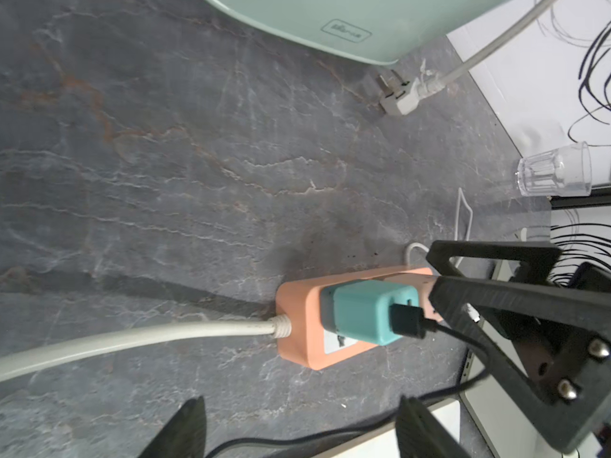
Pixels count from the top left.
In the wrist camera view, aligning the jaws with the loose white plug at pixel 404,95 takes a move of 8.9 centimeters right and 6.1 centimeters up.
The gap between the jaw tips and the salmon power strip at pixel 296,332 is about 10.7 centimeters.
Depth-wise, along the approach, the loose white plug at pixel 404,95 lies in front of the fingers by 22.8 centimeters.
